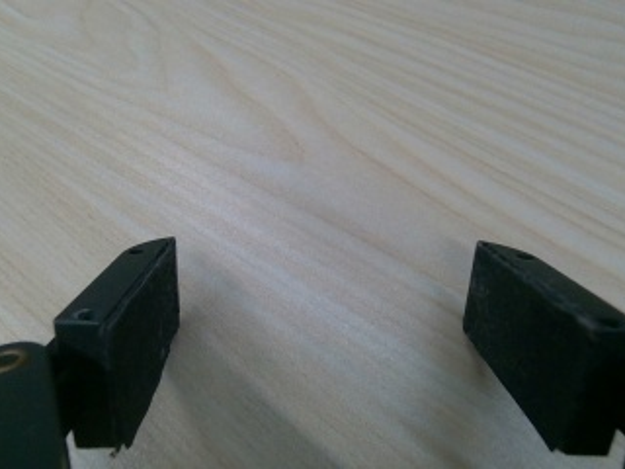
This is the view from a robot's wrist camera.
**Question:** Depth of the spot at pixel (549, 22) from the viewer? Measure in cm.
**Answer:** It's 17.6 cm away.

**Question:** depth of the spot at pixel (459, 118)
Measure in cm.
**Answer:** That's 14.7 cm.

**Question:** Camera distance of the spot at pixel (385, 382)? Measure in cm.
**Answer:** It's roughly 10.2 cm from the lens.

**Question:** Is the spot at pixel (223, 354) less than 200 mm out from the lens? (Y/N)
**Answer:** Y

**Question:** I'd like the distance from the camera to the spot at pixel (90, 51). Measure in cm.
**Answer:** Close to 15.3 cm.

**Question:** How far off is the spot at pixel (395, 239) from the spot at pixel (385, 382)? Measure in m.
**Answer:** Just about 0.039 m.

